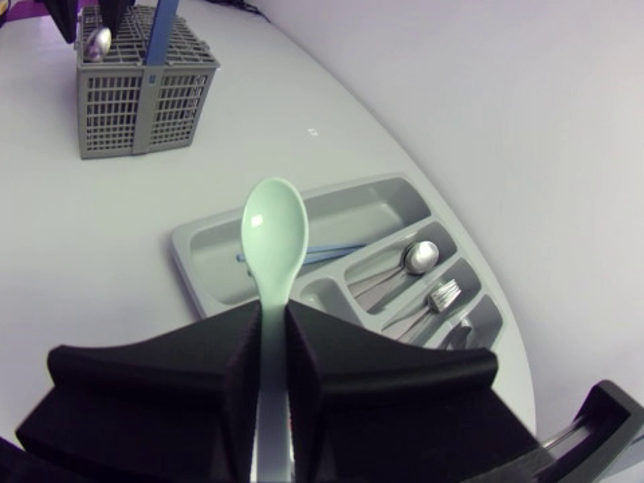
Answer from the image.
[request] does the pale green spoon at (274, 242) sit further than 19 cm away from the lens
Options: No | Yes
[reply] No
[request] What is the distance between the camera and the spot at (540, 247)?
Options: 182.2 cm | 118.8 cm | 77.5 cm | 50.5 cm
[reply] 50.5 cm
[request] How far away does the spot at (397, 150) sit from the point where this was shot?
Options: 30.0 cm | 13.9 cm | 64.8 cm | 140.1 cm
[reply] 64.8 cm
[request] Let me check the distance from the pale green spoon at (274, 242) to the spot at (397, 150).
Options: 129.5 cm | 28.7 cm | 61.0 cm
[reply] 61.0 cm
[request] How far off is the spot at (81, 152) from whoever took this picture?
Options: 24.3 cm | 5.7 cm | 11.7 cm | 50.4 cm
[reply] 24.3 cm
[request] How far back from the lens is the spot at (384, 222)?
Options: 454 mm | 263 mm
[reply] 454 mm
